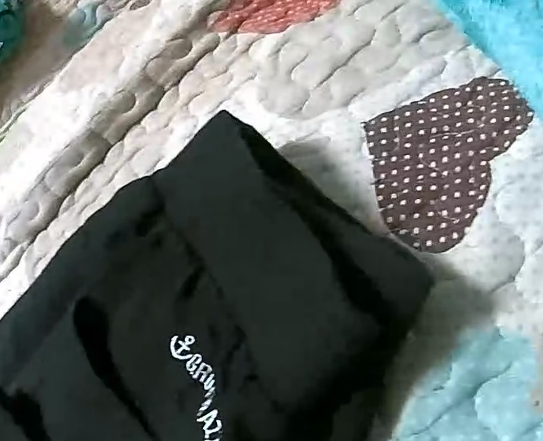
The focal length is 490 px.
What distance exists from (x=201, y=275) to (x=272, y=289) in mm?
34

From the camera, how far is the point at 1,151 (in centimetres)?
43.6

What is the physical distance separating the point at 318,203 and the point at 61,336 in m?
0.120

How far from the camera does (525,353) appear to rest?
0.420 ft

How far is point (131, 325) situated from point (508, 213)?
146 mm

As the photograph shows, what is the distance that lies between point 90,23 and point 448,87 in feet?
1.363

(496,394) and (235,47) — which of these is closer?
(496,394)

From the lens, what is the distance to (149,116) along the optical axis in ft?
0.959

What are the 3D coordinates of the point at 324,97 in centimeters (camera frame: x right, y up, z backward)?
(2.5, 6.0, -22.7)

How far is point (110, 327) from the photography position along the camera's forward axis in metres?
0.185

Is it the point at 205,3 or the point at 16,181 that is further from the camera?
the point at 16,181

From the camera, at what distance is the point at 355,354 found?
12.9 cm

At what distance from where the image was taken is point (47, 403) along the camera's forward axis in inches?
7.39

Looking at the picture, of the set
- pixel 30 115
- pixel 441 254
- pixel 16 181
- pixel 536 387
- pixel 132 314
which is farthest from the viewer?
pixel 30 115

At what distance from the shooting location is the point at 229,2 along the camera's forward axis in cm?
28.8

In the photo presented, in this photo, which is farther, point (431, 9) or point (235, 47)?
point (235, 47)

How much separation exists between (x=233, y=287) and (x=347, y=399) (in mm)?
51

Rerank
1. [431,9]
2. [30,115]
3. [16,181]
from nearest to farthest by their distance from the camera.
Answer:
[431,9]
[16,181]
[30,115]

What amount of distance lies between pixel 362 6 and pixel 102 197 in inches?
7.34

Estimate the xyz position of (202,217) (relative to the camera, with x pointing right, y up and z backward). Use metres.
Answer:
(-0.024, 0.001, -0.171)

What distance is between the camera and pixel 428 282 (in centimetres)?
14.1

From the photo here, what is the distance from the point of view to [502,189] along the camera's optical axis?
15.8cm

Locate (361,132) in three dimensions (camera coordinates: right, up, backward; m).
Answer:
(0.038, 0.039, -0.205)
